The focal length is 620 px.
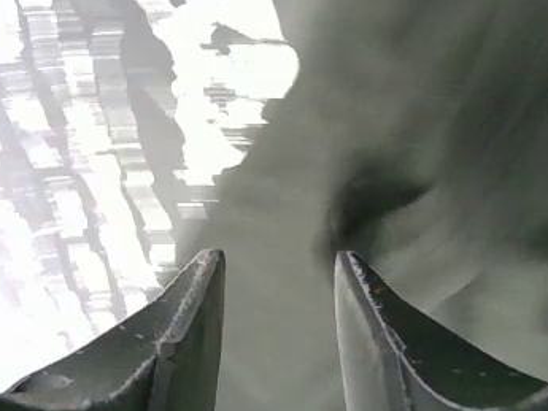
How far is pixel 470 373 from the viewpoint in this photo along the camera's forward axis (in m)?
0.08

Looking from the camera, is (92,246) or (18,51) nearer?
(18,51)

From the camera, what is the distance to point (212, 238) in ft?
0.90

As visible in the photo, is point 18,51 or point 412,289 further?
point 18,51

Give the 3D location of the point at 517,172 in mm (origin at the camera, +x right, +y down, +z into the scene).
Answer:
(63, -9, 159)

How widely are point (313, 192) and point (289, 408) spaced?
12.4 centimetres

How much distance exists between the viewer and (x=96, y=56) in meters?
0.28

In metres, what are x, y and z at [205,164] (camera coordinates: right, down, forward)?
(-0.028, -0.017, 0.255)

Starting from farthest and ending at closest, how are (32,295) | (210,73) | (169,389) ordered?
(32,295), (210,73), (169,389)

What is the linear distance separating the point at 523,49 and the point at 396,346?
0.09 m

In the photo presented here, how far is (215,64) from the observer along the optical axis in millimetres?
224

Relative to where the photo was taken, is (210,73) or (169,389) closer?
(169,389)

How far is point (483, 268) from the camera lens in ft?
0.59

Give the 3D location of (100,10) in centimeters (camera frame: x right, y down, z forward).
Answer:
(-7.3, -8.3, 26.1)

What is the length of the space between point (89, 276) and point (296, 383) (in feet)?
0.59

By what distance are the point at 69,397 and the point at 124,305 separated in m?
0.32

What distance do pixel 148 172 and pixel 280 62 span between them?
11.2 centimetres

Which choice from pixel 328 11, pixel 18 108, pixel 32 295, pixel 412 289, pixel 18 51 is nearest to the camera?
pixel 328 11

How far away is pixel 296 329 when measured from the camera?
0.845 ft

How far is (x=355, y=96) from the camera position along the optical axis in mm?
185

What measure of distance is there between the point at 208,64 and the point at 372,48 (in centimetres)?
7.4

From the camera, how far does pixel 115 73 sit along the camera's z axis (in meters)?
0.28

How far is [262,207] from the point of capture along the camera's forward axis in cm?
23.8
